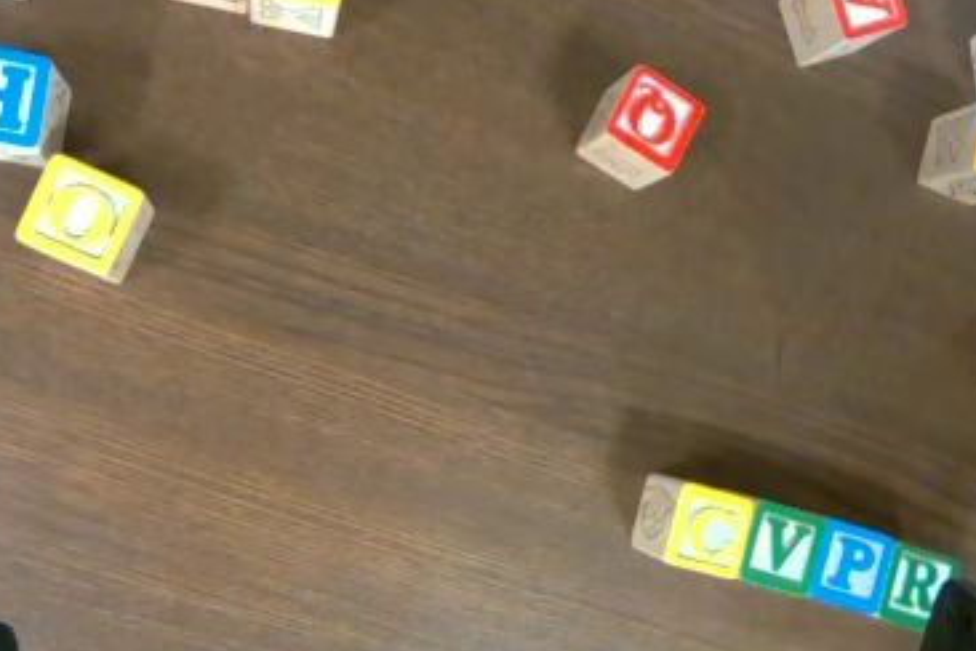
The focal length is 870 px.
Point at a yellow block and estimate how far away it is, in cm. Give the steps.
Pixel: (86, 212)
Edge pixels: (32, 194), (137, 242)
Span in pixels = sqrt((137 - 32)^2 + (242 - 194)^2) = 115 px
Physical span: about 3.5 cm
Depth = focal length * physical span / span in pixels = 870 * 3.5 / 115 = 26.5 cm
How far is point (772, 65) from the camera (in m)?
0.364
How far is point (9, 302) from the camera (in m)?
0.296
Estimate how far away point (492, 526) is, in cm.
32.5
